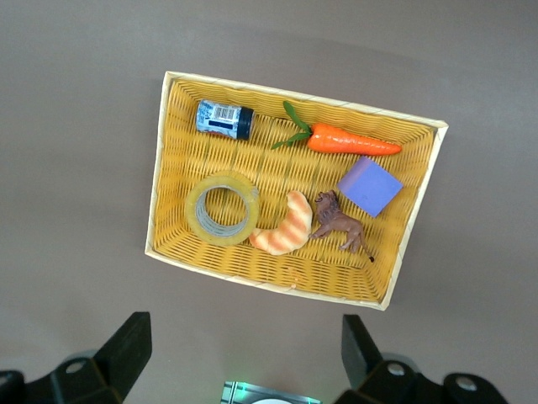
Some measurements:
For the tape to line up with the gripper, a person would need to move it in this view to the right.
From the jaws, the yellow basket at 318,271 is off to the right as seen in the photo.
